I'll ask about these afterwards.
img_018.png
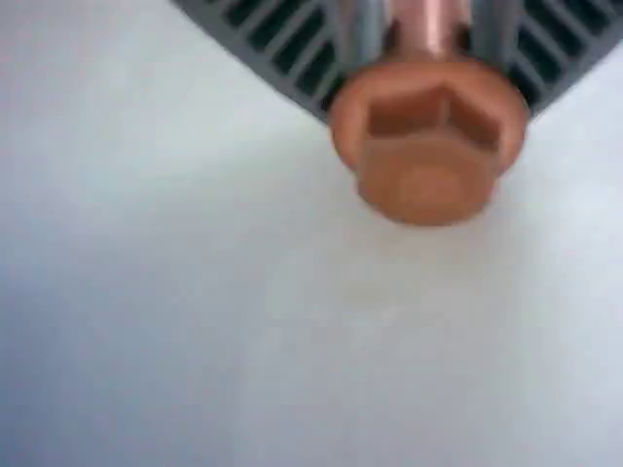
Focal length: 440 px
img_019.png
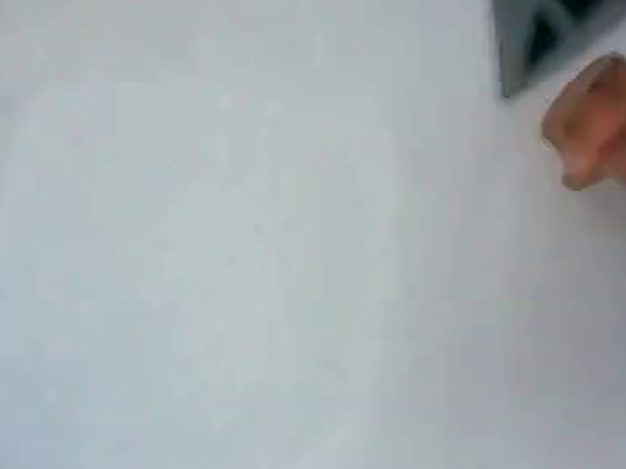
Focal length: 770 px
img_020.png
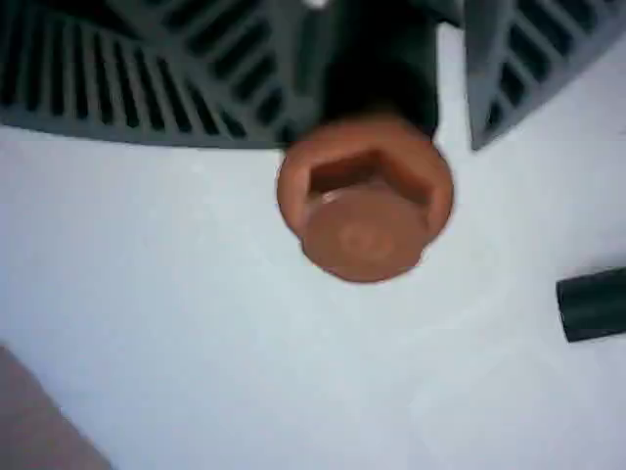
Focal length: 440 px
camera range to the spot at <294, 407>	0.199m
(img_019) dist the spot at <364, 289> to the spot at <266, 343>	0.030m
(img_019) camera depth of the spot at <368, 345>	0.207m
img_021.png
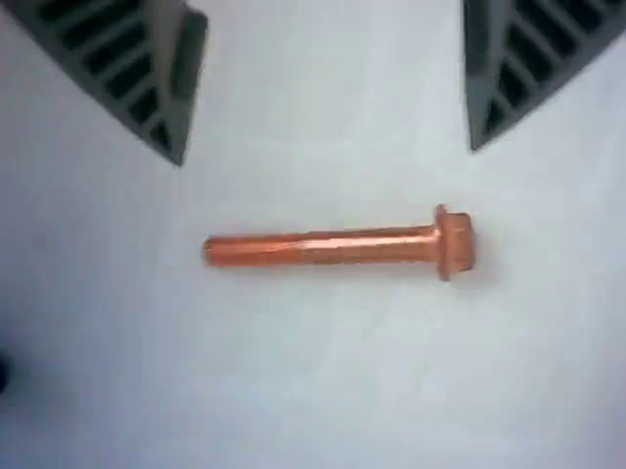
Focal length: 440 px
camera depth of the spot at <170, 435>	0.257m
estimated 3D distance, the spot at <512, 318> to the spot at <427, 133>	0.109m
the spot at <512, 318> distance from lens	0.238m
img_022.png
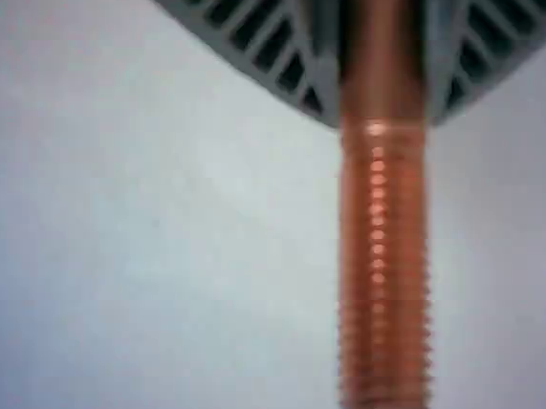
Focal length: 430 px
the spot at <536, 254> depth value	0.166m
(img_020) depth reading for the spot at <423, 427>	0.197m
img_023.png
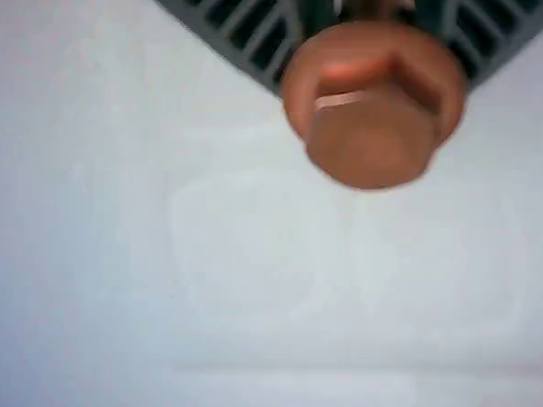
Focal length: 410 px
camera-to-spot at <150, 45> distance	0.251m
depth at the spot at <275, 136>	0.256m
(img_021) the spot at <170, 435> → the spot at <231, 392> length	0.045m
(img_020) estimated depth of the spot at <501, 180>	0.233m
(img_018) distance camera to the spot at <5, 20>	0.132m
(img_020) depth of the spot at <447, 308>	0.213m
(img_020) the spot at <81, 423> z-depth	0.196m
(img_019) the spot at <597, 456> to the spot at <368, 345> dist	0.063m
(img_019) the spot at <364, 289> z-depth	0.207m
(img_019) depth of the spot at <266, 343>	0.208m
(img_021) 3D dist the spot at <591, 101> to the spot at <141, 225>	0.241m
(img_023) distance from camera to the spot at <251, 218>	0.250m
